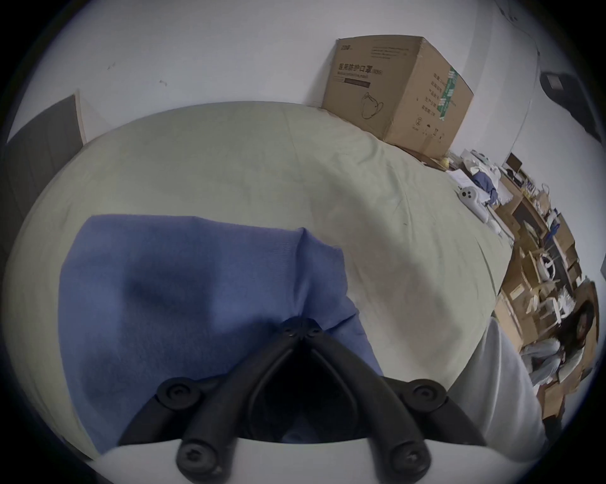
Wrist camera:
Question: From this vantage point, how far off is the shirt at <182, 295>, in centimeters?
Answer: Roughly 10.3 cm

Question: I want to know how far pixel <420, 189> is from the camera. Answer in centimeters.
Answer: Roughly 33.8 cm

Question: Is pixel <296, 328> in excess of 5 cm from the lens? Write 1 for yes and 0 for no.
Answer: 1

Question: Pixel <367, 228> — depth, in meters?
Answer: Roughly 0.204 m

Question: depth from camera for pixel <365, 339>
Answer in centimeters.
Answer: Roughly 11.7 cm

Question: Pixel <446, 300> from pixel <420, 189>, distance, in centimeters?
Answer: Roughly 28.0 cm

